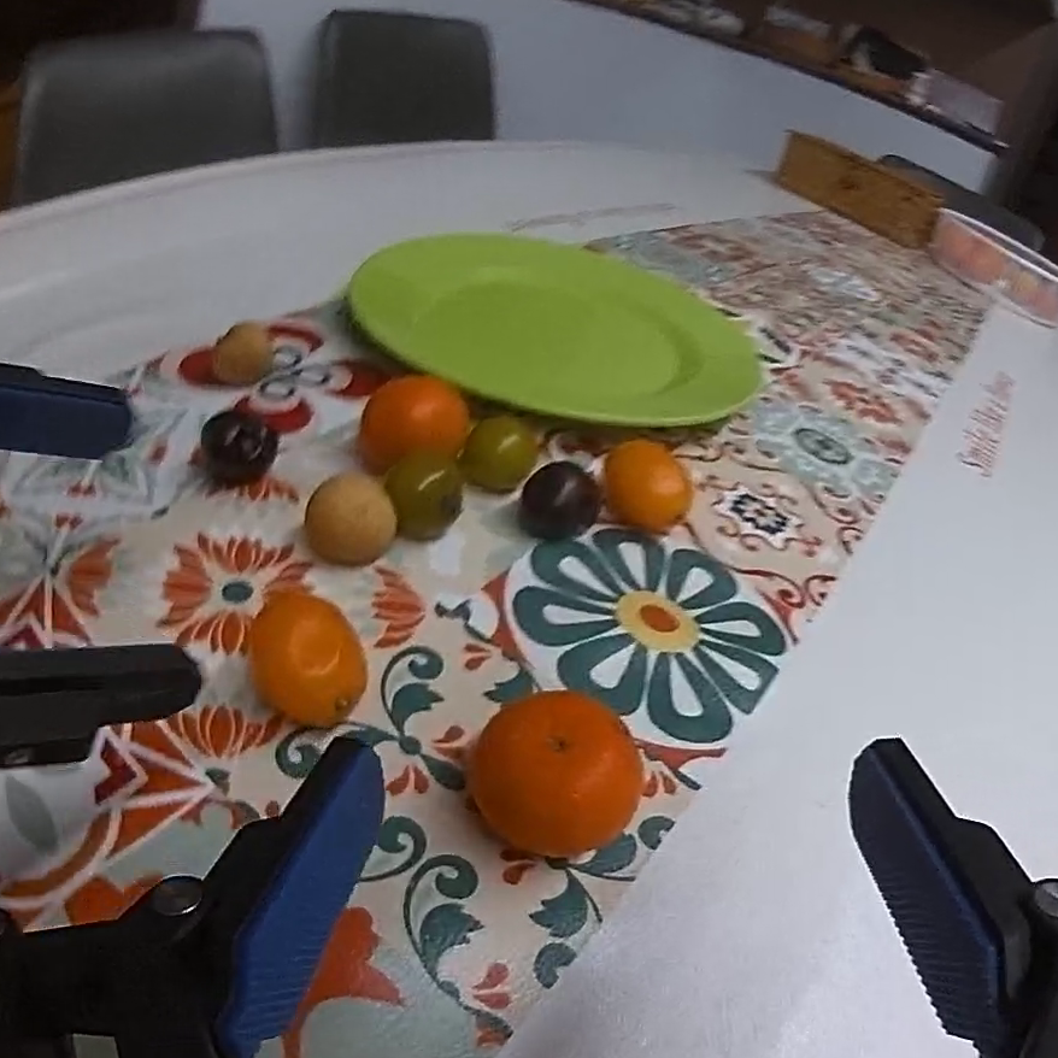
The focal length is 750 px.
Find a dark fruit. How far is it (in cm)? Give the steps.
Pixel: (562, 497)
Edge pixels: (518, 500), (601, 500)
Size in pixels = 601 - 518 = 83 px
Real size ≈ 2.9 cm
Depth = focal length × real size / size in pixels = 750 × 2.9 / 83 = 26.2 cm
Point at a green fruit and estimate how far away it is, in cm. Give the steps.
Pixel: (428, 491)
Edge pixels: (414, 453), (440, 534)
Size in pixels = √((440 - 414)² + (534 - 453)²) = 85 px
Real size ≈ 2.8 cm
Depth = focal length × real size / size in pixels = 750 × 2.8 / 85 = 24.7 cm
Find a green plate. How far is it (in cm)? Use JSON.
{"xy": [542, 328], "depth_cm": 38.5}
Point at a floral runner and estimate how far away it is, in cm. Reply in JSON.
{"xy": [682, 627], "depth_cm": 24.5}
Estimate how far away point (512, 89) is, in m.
1.345
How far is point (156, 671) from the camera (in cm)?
10.7
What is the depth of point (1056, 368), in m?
0.732
